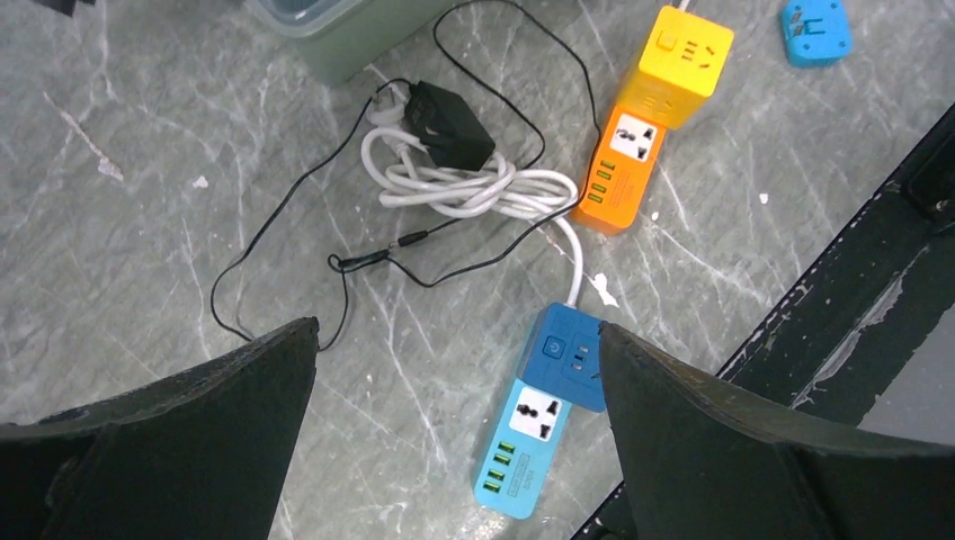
After the blue plug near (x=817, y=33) and the black adapter trade places, the black adapter ends up on which side of where it started in the image, right or left?
(a) right
(b) left
Answer: a
A scan reads the image's pixels row by row starting from the top. Which does it reach first, the black adapter or the blue plug?
(a) the black adapter
(b) the blue plug
Answer: b
With zero at the image's left edge, would a horizontal ruler reading at the blue plug exceed one at the blue power strip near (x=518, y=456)?
(a) no
(b) yes
Answer: b
